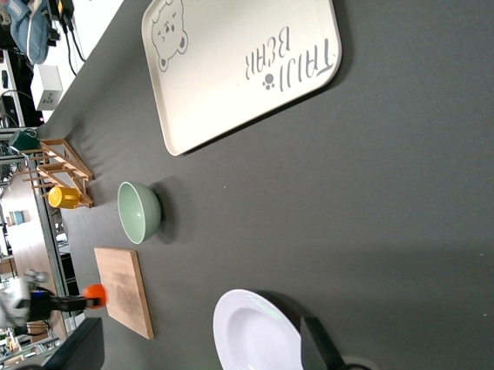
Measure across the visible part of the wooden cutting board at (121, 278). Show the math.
Actual size ≈ 24.0 cm
Opposite edges: (115, 248), (131, 328)
Size in pixels = √((131 - 115)² + (328 - 248)²) = 82 px
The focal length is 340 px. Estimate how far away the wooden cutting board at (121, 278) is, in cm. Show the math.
Depth = focal length × actual size / size in pixels = 340 × 24.0 / 82 = 99.5 cm
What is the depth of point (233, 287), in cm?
56.9
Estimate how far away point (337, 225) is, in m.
0.384
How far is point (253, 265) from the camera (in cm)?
51.5
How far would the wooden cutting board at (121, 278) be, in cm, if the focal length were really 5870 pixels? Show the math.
Depth = focal length × actual size / size in pixels = 5870 × 24.0 / 82 = 1718.0 cm
